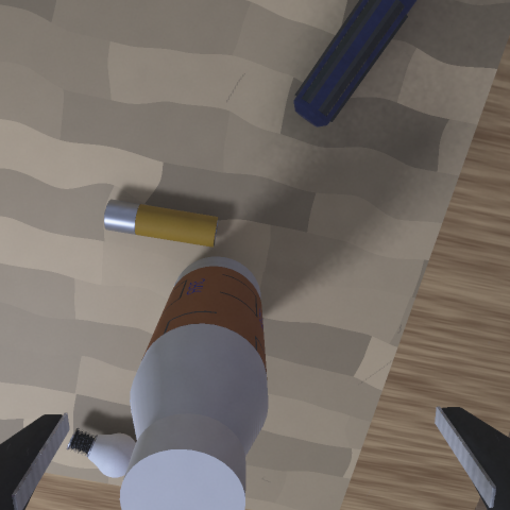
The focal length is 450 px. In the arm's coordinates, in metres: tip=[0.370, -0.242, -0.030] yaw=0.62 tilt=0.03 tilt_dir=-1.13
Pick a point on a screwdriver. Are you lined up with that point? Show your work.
Screwdriver: at (349, 58)
Going straight down, the gripper lands at: (251, 401)
Gap right in the image ~ 0.041 m
Gap up in the image ~ 0.100 m
Image right, in the arm's axes = (cos(yaw), sin(yaw)) = (cos(0.62), sin(0.62)) = (0.814, 0.581)
Image up, in the arm's axes = (-sin(yaw), cos(yaw)) = (-0.581, 0.814)
Move = gap right * image right + gap up * image up = 0.041 * (0.814, 0.581) + 0.100 * (-0.581, 0.814) = (-0.025, 0.105) m
New position = tip + move = (0.370, -0.242) + (-0.025, 0.105) = (0.345, -0.137) m
Distance to move = sqrt((-0.025)**2 + 0.105**2) = 0.108 m
Lined up (within 0.02 m)? 0.108 >= 0.02, so no
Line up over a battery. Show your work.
Battery: at (160, 223)
Going straight down, the gripper lands at: (251, 401)
Gap right in the image ~ -0.039 m
Gap up in the image ~ 0.034 m
Image right, in the arm's axes = (cos(yaw), sin(yaw)) = (cos(0.62), sin(0.62)) = (0.814, 0.581)
Image up, in the arm's axes = (-sin(yaw), cos(yaw)) = (-0.581, 0.814)
Move = gap right * image right + gap up * image up = -0.039 * (0.814, 0.581) + 0.034 * (-0.581, 0.814) = (-0.051, 0.005) m
New position = tip + move = (0.370, -0.242) + (-0.051, 0.005) = (0.319, -0.237) m
Distance to move = sqrt((-0.051)**2 + 0.005**2) = 0.051 m
Already lined up (within 0.02 m)? 0.051 >= 0.02, so no
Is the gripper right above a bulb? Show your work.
Bulb: at (104, 451)
Going straight down, the gripper lands at: (251, 401)
Gap right in the image ~ -0.077 m
Gap up in the image ~ -0.084 m
Image right, in the arm's axes = (cos(yaw), sin(yaw)) = (cos(0.62), sin(0.62)) = (0.814, 0.581)
Image up, in the arm's axes = (-sin(yaw), cos(yaw)) = (-0.581, 0.814)
Move = gap right * image right + gap up * image up = -0.077 * (0.814, 0.581) + (-0.084) * (-0.581, 0.814) = (-0.014, -0.113) m
New position = tip + move = (0.370, -0.242) + (-0.014, -0.113) = (0.356, -0.355) m
Distance to move = sqrt((-0.014)**2 + (-0.113)**2) = 0.114 m
Lined up (within 0.02 m)? 0.114 >= 0.02, so no
